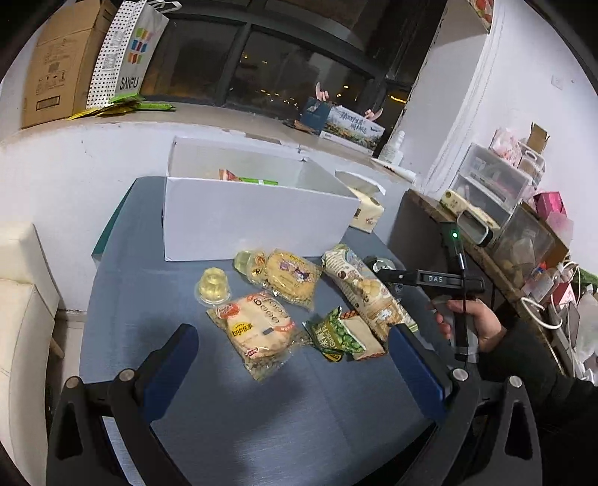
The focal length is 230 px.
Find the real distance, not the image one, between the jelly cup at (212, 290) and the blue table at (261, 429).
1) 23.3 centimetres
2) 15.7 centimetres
2)

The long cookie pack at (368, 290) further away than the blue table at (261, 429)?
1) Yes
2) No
1)

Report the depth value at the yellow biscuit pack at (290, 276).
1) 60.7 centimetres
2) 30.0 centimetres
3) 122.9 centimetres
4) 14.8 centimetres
2)

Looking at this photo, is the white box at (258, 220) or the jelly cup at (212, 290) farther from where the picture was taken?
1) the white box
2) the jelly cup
1)

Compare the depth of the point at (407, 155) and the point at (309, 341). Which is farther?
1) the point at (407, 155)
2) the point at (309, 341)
1)

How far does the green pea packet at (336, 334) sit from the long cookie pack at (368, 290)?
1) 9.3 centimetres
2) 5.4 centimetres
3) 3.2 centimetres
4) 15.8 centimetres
1)

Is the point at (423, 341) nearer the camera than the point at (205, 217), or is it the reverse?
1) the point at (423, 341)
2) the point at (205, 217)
2)

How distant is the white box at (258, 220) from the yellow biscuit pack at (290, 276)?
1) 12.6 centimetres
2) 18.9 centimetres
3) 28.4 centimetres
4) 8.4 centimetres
4)

